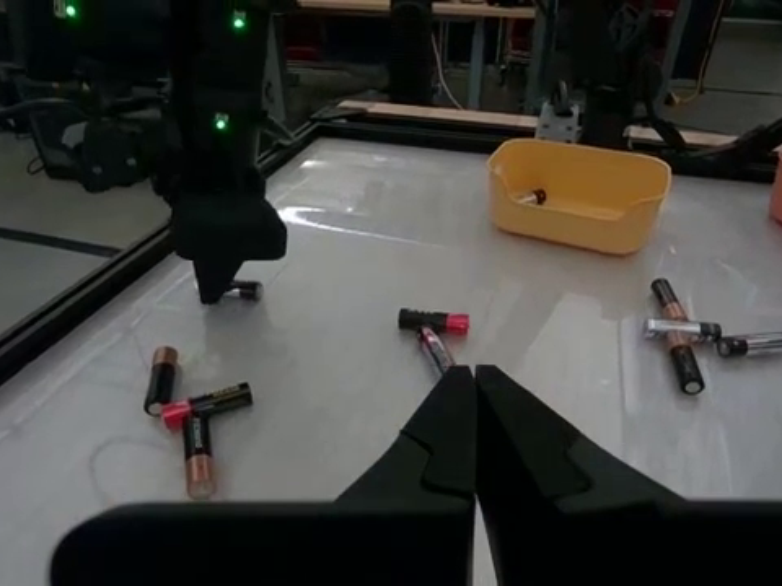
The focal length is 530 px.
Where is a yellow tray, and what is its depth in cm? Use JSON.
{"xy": [606, 186], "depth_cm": 50.8}
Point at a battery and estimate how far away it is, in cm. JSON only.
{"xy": [755, 344], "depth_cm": 35.1}
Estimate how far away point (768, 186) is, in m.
0.59
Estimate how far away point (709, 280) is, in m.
0.43
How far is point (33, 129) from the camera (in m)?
2.55
